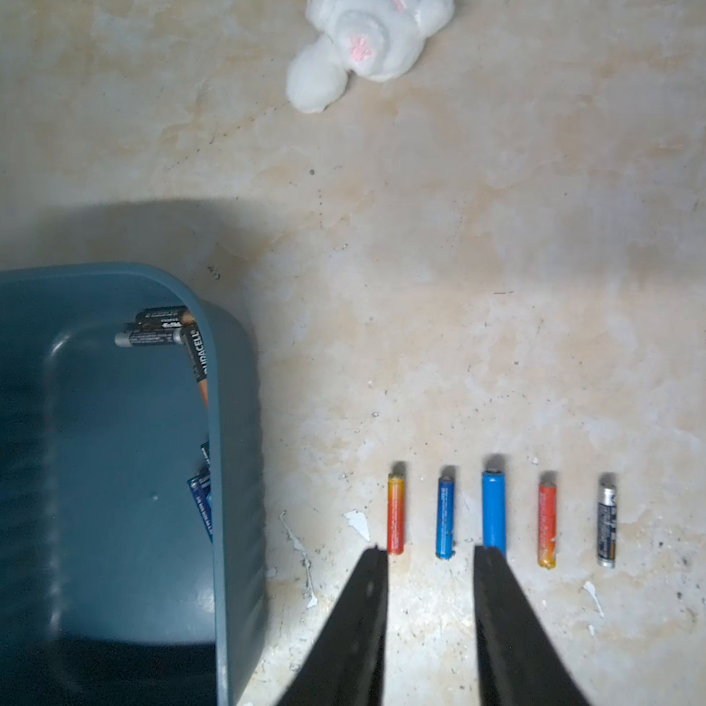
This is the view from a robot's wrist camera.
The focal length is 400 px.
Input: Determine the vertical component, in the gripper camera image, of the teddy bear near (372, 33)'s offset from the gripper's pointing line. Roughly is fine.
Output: 14 centimetres up
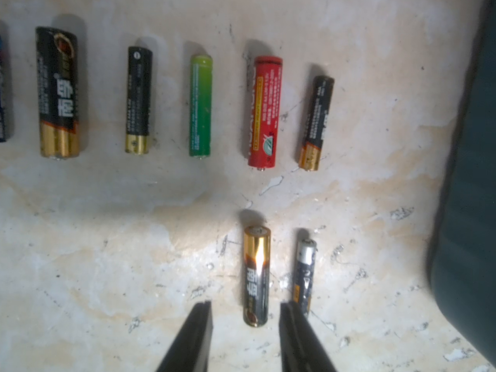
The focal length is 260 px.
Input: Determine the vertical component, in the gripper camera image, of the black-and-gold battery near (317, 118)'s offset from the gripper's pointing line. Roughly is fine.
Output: 5 centimetres up
